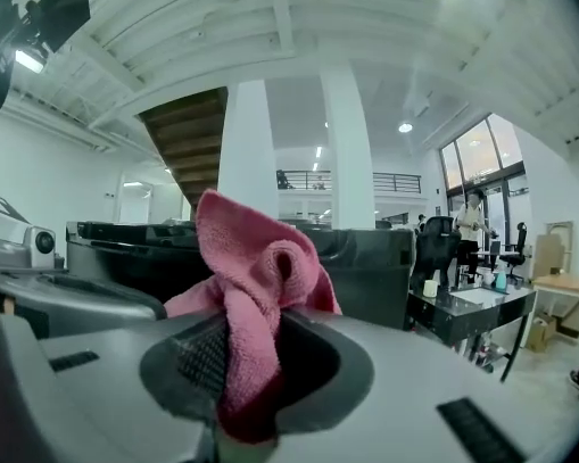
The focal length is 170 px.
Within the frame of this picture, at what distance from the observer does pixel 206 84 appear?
1212 millimetres

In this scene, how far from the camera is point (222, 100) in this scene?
1.516 metres

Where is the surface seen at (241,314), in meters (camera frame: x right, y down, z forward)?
(-0.023, 0.042, 0.080)

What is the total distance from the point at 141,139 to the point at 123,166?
926 millimetres

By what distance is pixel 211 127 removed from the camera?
6.059ft

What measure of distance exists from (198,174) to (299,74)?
2054 millimetres

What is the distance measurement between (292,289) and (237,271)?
0.032 meters

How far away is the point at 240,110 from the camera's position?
138.0cm

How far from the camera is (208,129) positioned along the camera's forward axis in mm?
1861

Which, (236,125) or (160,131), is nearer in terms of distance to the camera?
(236,125)

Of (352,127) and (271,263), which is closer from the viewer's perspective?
(271,263)

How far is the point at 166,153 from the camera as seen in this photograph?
2015 mm

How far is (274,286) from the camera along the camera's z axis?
0.296 feet

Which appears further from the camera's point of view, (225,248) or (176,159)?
(176,159)

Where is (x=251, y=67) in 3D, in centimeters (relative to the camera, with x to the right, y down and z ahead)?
(-26.9, -144.0, 111.2)

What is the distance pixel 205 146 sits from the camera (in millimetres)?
1988

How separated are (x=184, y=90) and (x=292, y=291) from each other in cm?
211.4
